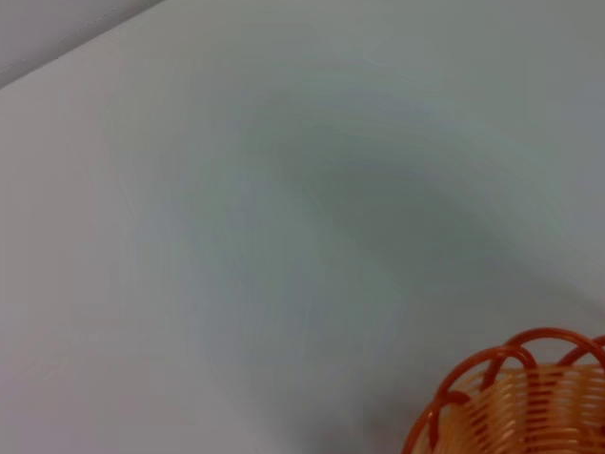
**Question:** i need the depth for the point at x=126, y=144
No need to be exact.
**Answer:** 0.29 m.

**Question:** Find the depth of the point at x=64, y=145. No need to be exact.
**Answer:** 0.29 m.

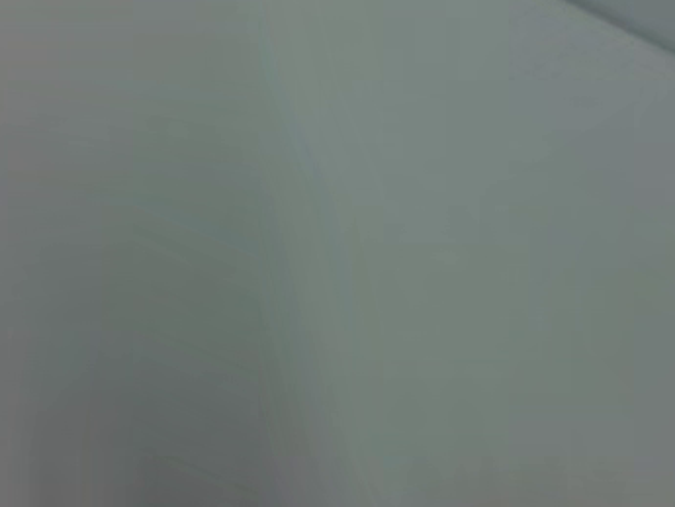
**Question:** i need the depth for the point at x=494, y=22
No need to be exact.
**Answer:** 0.42 m.

**Question:** Find the depth of the point at x=374, y=55. No need to be exact.
**Answer:** 0.36 m.

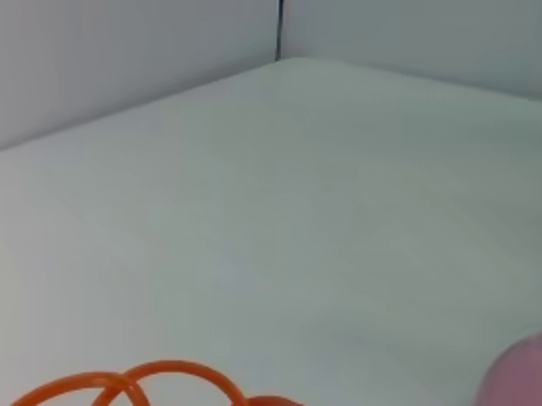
**Question:** i need the depth for the point at x=394, y=127
No need to be exact.
**Answer:** 0.73 m.

**Question:** Find the depth of the point at x=252, y=157. No need to be exact.
**Answer:** 0.66 m.

